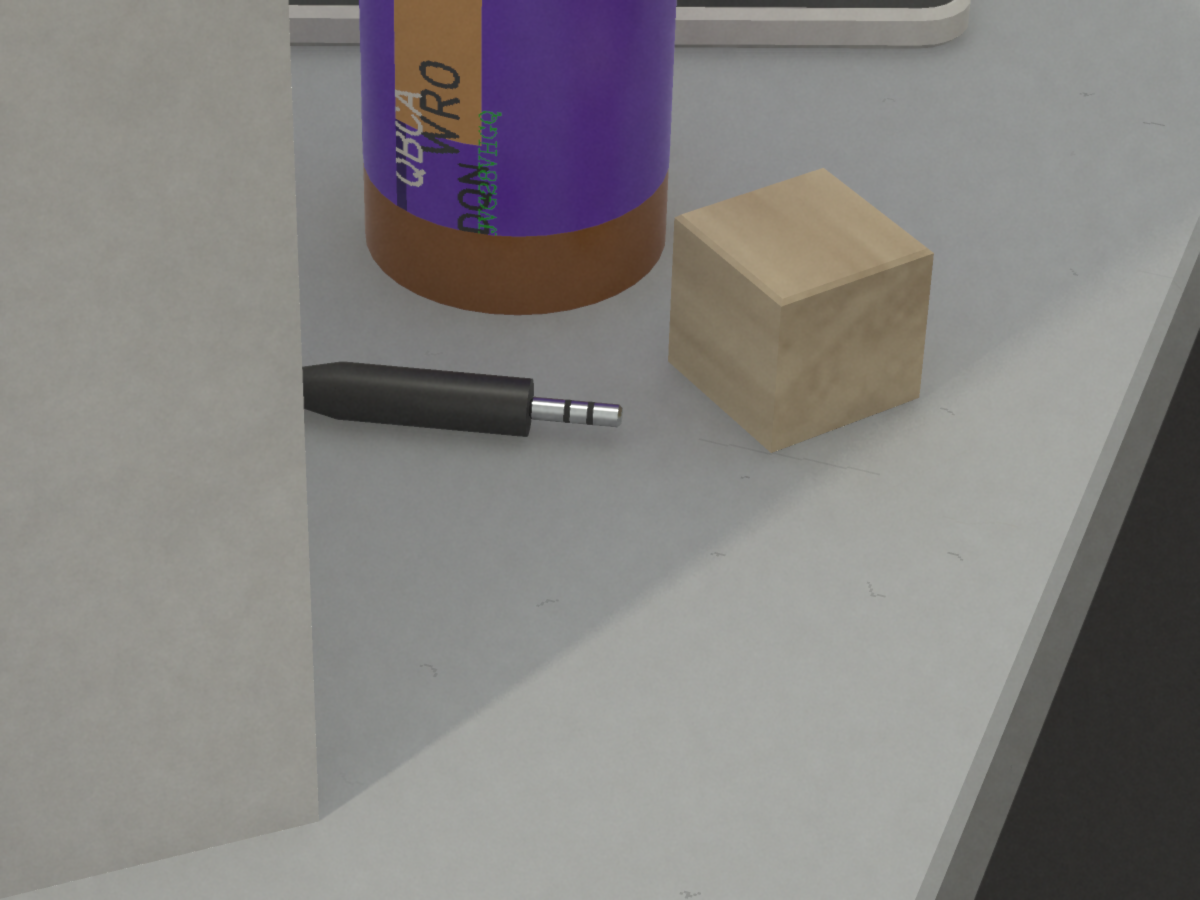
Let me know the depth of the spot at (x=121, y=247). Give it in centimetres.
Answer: 36.2 cm.
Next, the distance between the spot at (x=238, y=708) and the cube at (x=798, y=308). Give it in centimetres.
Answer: 11.4 cm.
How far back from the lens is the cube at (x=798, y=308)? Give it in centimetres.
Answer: 47.7 cm.
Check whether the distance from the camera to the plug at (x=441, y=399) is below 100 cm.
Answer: Yes.
